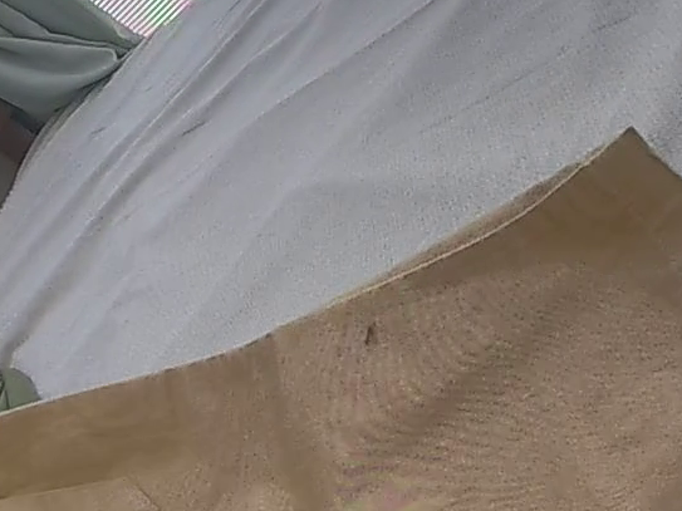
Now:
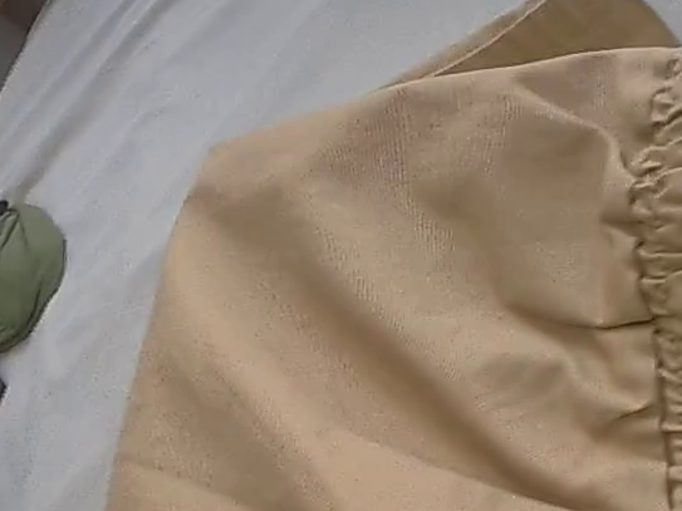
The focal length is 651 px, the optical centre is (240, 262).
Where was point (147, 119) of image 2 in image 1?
[125, 298]
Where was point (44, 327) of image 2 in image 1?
hidden
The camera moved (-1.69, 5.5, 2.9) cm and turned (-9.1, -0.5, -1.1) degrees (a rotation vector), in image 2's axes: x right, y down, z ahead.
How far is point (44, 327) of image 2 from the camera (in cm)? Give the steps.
In image 1: hidden, so can't triangulate
Depth by eye ~ 45.3 cm
